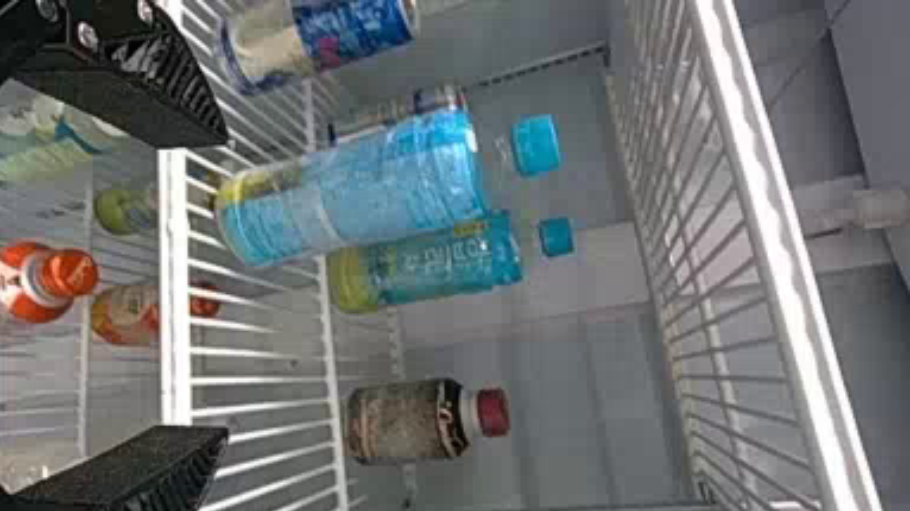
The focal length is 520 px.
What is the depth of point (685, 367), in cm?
48.5
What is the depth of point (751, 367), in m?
0.483
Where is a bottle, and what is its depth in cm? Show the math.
Location: (412, 421)
Edges: (346, 429), (507, 412)
Size in the image = √((507 − 346)² + (429 − 412)²) = 162 px
True size ≈ 12.9 cm
Depth = focal length × true size ÷ size in the image = 520 × 12.9 ÷ 162 = 41.4 cm
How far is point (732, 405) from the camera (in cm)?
30.9
